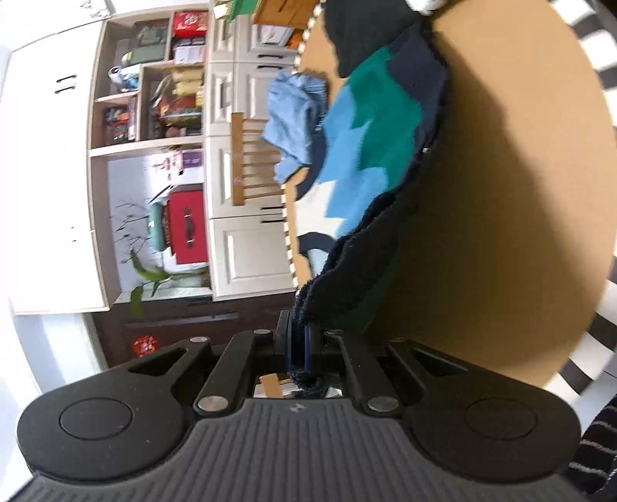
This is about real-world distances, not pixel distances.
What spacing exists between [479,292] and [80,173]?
1619 millimetres

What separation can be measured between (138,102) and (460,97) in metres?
1.514

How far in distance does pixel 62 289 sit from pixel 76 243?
285 millimetres

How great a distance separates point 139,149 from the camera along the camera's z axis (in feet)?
3.950

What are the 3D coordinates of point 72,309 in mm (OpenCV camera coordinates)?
(-1293, 289, 1180)

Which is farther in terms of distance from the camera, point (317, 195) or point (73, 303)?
point (73, 303)

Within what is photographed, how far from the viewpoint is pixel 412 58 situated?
0.241 meters

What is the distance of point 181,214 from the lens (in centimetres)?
132.0

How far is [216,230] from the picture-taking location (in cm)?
137.0

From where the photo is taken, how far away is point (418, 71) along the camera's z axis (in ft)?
0.782

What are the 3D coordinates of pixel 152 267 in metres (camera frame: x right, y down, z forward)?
(-0.850, 0.057, 1.436)

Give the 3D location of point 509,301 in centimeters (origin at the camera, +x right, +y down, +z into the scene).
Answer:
(17.1, 3.7, 19.5)

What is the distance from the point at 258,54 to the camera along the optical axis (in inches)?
48.40

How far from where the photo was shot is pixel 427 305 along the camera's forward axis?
297 millimetres

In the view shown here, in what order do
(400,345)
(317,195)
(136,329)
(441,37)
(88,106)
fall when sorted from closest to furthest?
(400,345) → (441,37) → (317,195) → (88,106) → (136,329)

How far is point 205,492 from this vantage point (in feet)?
0.106

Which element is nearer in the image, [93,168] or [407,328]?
[407,328]

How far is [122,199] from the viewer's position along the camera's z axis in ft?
4.387

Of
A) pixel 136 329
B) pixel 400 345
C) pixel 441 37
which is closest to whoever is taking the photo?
pixel 400 345

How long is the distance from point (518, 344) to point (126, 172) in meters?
1.714

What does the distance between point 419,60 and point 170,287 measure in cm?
158.2

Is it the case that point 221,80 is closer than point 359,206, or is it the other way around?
point 359,206

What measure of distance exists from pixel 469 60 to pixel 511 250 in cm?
17.9
